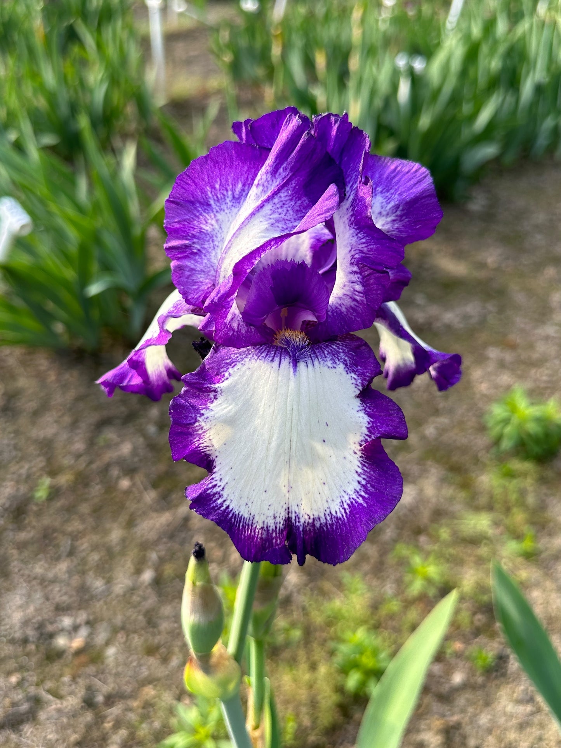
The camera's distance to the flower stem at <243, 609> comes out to 30.6cm.
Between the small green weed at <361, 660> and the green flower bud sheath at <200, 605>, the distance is 26.1cm.
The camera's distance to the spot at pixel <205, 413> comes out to 25.8cm.
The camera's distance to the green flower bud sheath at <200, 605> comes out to 29.3cm.
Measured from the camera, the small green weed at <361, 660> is 52.0cm away.
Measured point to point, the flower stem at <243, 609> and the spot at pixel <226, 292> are 12.6cm apart.
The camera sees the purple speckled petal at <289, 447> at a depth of 25.5cm.
